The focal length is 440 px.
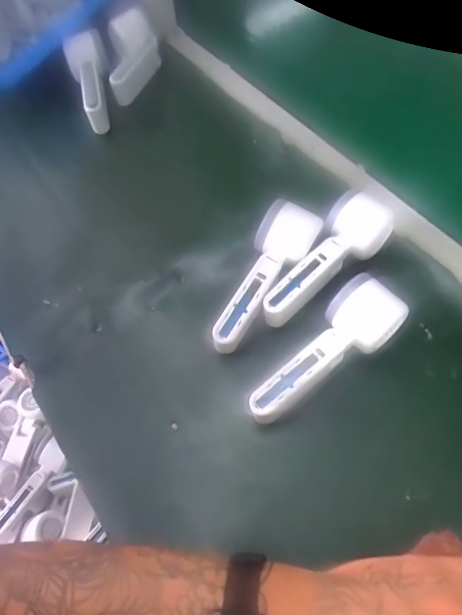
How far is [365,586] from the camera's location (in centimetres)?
27.1

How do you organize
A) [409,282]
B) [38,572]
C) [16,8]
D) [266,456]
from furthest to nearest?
[16,8] > [409,282] > [266,456] > [38,572]

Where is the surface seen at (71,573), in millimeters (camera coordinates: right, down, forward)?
(-103, 171, 281)

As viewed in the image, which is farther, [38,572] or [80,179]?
[80,179]

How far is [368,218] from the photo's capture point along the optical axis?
427 mm

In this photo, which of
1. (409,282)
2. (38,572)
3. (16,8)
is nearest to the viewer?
(38,572)

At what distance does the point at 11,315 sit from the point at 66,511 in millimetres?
388

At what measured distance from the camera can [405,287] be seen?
438 millimetres

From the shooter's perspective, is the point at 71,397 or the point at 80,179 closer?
the point at 71,397

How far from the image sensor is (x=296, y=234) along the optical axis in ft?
1.39

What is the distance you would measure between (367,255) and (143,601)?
351 millimetres

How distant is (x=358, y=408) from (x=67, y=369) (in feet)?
0.91

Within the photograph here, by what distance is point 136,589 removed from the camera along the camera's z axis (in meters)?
0.28

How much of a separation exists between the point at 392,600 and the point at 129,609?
15.8 centimetres

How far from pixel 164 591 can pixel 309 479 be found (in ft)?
0.50

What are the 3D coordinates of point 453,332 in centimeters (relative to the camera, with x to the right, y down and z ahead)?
(20.9, 2.4, 41.2)

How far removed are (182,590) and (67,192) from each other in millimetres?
486

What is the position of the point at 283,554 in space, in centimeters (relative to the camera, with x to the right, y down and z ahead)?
(4.2, 19.9, 35.1)

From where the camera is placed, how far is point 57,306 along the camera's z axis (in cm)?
45.5

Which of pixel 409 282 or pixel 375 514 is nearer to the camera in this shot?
pixel 375 514

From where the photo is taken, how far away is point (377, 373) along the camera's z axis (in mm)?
406

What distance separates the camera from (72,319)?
0.45m

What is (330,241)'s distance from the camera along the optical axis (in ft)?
1.39
